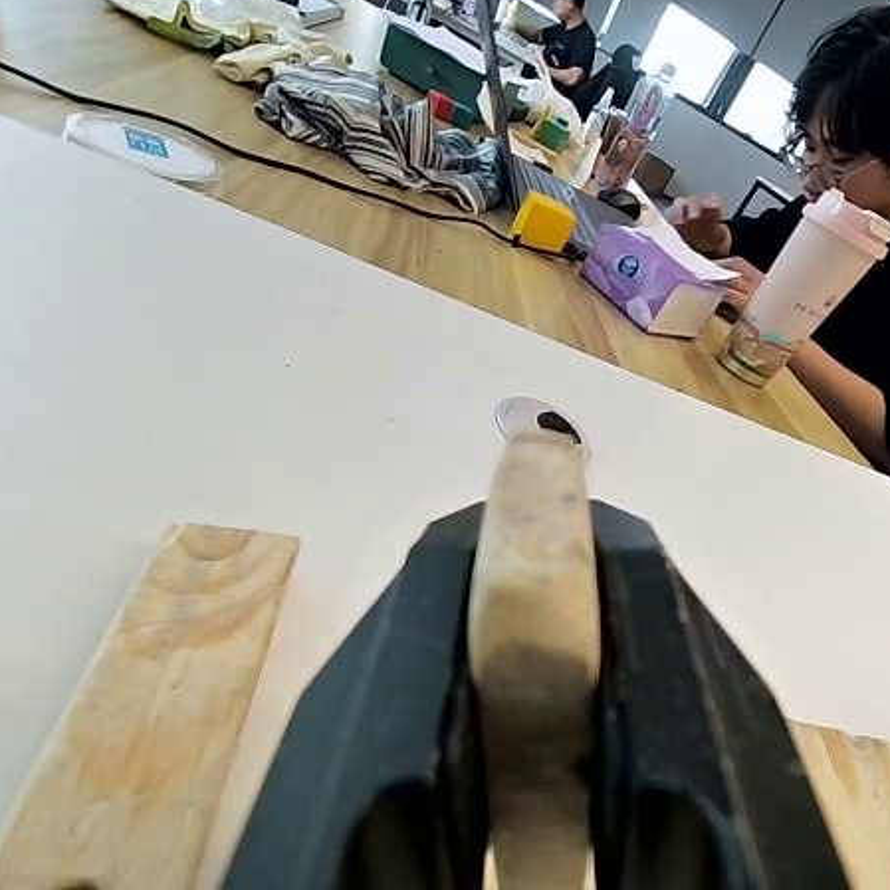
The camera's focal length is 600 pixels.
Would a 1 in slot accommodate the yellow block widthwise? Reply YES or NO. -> NO
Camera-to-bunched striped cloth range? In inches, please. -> 23.9 in from the camera.
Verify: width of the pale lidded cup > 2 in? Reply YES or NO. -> YES
